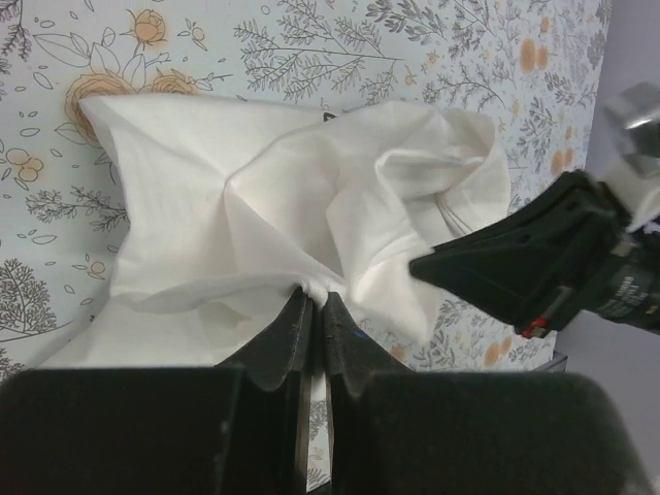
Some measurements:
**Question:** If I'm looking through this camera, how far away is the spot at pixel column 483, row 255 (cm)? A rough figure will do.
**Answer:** 27 cm

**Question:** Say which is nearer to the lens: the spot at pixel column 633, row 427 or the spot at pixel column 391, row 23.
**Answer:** The spot at pixel column 633, row 427

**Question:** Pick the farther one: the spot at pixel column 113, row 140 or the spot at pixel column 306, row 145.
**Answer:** The spot at pixel column 306, row 145

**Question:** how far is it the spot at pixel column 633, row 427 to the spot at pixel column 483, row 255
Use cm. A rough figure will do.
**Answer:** 25 cm

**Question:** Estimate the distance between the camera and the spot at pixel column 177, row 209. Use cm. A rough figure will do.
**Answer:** 25 cm

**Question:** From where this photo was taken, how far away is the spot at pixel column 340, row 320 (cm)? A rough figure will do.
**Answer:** 11 cm

